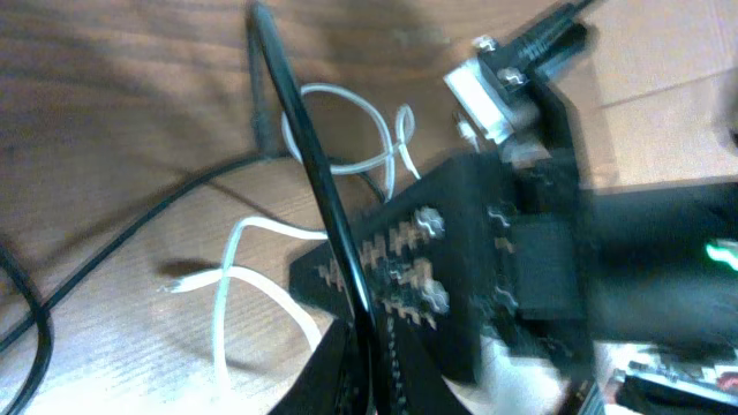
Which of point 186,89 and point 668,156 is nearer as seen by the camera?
point 186,89

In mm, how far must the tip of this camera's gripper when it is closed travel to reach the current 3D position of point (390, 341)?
14

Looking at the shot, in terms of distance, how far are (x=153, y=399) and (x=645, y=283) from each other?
205 mm

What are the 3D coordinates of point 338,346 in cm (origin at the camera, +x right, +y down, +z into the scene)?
(-0.7, 2.9, 7.7)

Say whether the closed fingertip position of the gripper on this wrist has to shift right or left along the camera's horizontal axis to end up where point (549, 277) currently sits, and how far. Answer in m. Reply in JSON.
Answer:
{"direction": "right", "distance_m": 0.050}

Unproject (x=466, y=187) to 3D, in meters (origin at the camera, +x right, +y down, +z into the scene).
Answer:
(0.026, -0.006, 0.102)

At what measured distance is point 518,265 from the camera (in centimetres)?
10.7

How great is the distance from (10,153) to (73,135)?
0.022m

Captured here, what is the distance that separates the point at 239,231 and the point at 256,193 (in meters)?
0.025

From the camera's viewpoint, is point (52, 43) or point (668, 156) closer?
point (52, 43)

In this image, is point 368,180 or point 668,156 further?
point 668,156

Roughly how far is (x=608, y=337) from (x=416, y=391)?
90 millimetres

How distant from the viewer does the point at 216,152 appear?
0.209 m

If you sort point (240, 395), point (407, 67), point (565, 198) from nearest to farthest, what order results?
1. point (565, 198)
2. point (240, 395)
3. point (407, 67)

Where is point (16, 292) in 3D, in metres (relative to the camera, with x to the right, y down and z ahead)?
(-0.141, 0.033, 0.147)

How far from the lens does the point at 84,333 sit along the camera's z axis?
0.160 m

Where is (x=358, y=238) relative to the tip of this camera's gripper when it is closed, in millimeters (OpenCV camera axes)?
(-4, -23, 33)

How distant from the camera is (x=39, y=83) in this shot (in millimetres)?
161

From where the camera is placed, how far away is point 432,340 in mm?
103

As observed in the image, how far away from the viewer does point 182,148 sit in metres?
0.197

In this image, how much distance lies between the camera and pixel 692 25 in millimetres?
601

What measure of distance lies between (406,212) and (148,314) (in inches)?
5.53

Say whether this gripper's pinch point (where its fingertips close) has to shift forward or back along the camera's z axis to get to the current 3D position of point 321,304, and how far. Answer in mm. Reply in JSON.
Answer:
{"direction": "forward", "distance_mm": 33}

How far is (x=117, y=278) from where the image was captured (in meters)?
0.170

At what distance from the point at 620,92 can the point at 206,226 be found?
2.569ft

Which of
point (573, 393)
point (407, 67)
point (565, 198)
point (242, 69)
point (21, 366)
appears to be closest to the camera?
point (565, 198)

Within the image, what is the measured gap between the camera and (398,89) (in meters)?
0.321
